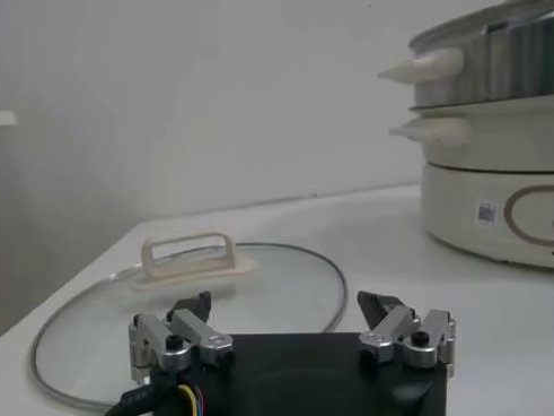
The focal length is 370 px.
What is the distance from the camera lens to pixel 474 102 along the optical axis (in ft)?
1.076

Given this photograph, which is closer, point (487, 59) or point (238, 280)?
point (487, 59)

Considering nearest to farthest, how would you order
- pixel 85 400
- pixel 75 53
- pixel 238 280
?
1. pixel 85 400
2. pixel 238 280
3. pixel 75 53

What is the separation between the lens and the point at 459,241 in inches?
14.88

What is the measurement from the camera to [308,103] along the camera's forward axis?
0.669 m

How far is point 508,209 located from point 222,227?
395mm

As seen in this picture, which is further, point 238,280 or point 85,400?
point 238,280

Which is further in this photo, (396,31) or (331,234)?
(396,31)

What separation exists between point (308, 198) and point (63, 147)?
1.514 ft

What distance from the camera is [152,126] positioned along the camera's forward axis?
2.178 feet

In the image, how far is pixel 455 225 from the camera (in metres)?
0.380

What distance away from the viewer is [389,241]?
447 mm

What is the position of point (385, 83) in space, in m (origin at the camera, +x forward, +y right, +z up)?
(0.668, 0.191, 0.220)

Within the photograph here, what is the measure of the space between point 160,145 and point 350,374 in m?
0.611

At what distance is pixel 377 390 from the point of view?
13.1 cm

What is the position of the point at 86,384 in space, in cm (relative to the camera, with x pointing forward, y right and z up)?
(25.1, -13.3, -12.3)

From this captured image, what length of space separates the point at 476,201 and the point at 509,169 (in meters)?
0.041

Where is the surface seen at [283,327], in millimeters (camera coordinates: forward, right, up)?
(298, 5, -95)

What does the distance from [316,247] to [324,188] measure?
0.270 m

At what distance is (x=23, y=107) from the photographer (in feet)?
2.107

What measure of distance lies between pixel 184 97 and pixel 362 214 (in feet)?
1.205

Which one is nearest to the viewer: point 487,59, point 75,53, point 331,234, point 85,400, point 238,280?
point 85,400

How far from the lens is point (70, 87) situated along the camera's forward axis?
2.095ft
